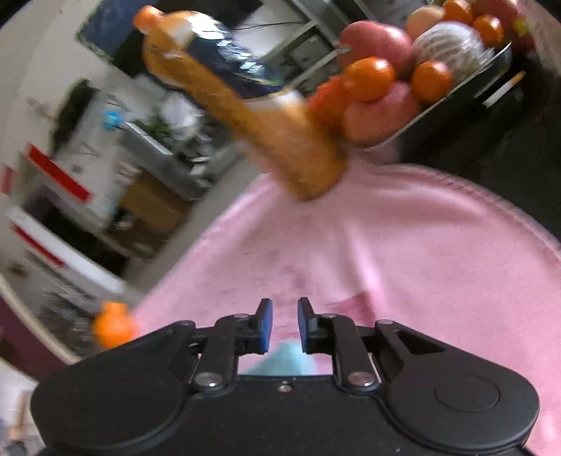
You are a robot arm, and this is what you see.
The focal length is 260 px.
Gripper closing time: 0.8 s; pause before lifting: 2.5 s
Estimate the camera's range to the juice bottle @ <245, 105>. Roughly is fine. 0.22m
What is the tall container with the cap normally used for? It is normally used to hold and pour a liquid.
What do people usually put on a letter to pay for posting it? A postage stamp
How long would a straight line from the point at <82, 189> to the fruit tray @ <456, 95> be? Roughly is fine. 3.10m
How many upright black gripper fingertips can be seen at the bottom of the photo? There are two upright black fingertips.
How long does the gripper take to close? 0.8 s
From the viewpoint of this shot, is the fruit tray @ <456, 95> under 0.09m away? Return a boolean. false
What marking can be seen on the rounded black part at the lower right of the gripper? It has a thin circular outline on it.
